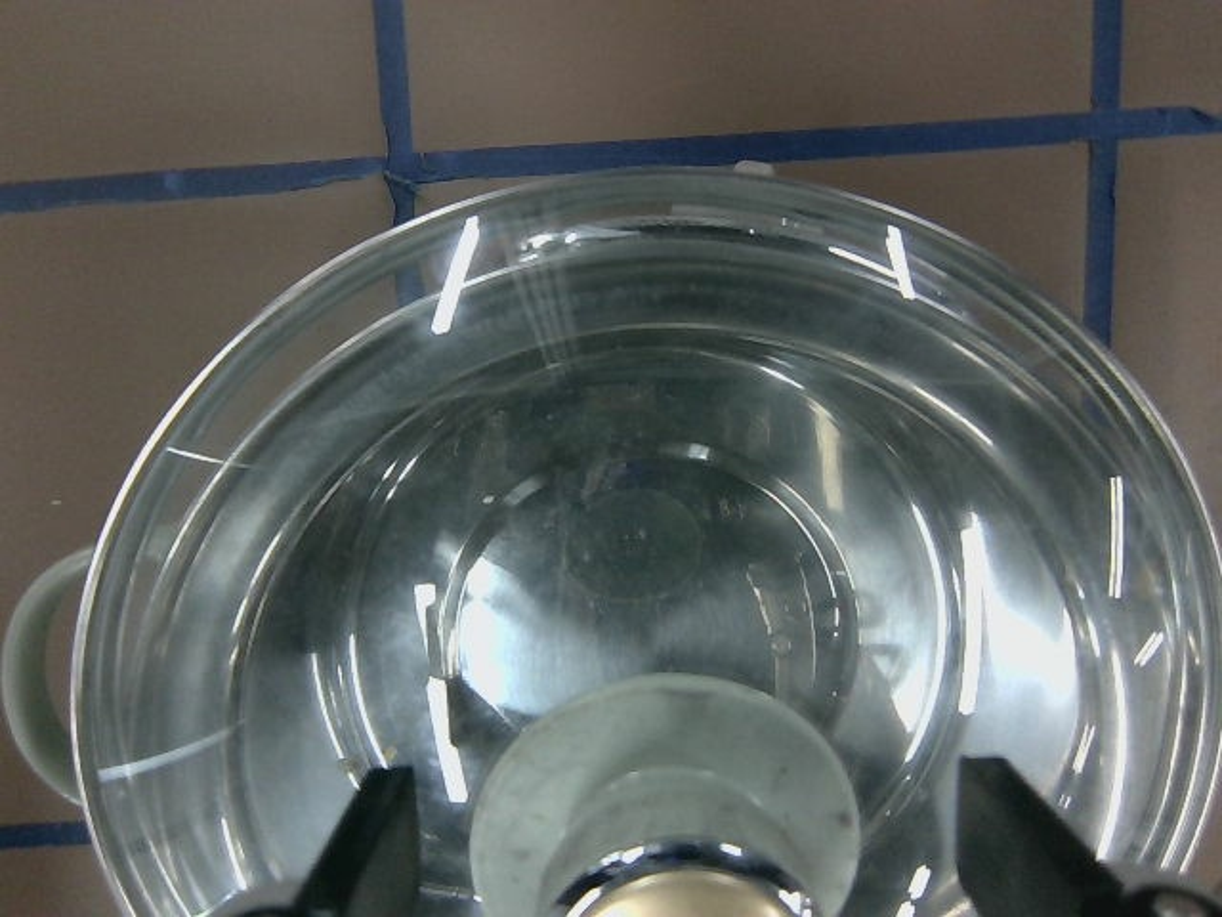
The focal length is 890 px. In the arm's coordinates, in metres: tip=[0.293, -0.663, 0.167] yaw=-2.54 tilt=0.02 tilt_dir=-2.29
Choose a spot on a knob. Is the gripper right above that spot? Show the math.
Knob: at (657, 805)
Going straight down, the gripper lands at: (681, 780)
Error right in the picture ≈ -0.004 m
Error up in the picture ≈ 0.004 m
Picture right, in the arm's axes = (cos(yaw), sin(yaw)) = (cos(-2.54), sin(-2.54)) = (-0.824, -0.566)
Picture up, in the arm's axes = (-sin(yaw), cos(yaw)) = (0.566, -0.824)
Move = error right * picture right + error up * picture up = -0.004 * (-0.824, -0.566) + 0.004 * (0.566, -0.824) = (0.006, -0.001) m
New position = tip + move = (0.293, -0.663) + (0.006, -0.001) = (0.299, -0.664) m
Distance to move = sqrt(0.006^2 + (-0.001)^2) = 0.006 m
Lined up (within 0.02 m)? 0.006 < 0.02, so yes
